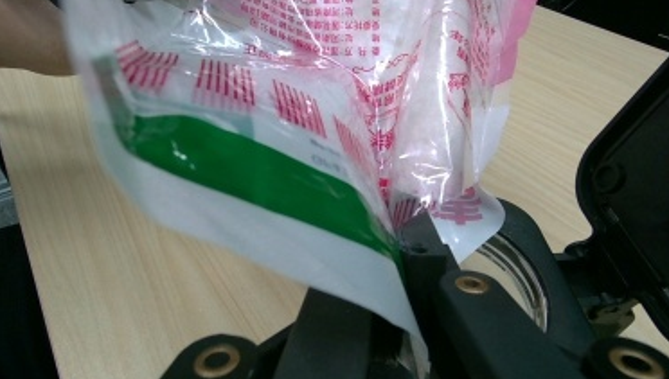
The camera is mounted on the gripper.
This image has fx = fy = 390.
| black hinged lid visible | yes |
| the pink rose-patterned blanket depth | not in the image |
